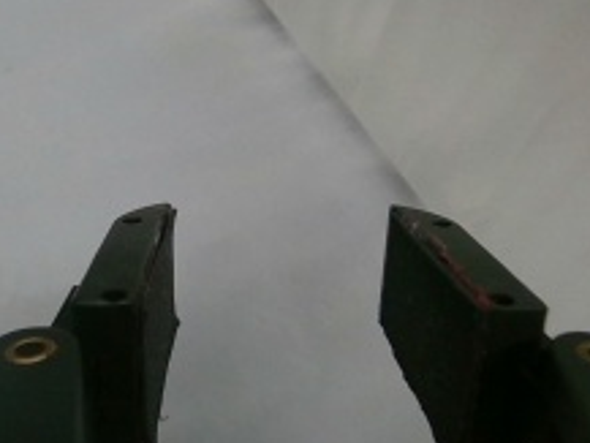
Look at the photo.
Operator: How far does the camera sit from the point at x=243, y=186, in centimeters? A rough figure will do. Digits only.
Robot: 17
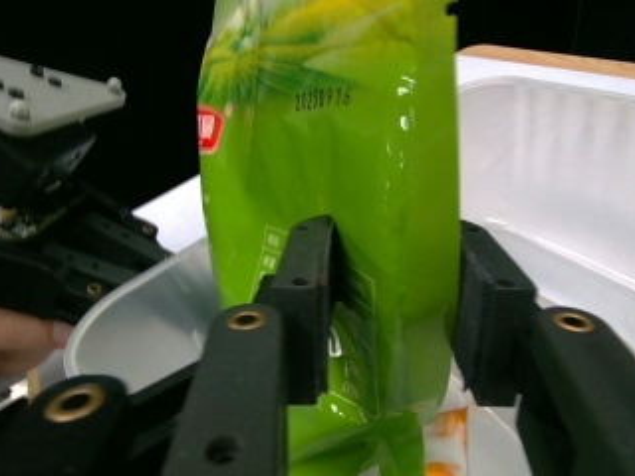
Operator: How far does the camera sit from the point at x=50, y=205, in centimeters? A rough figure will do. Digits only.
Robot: 19
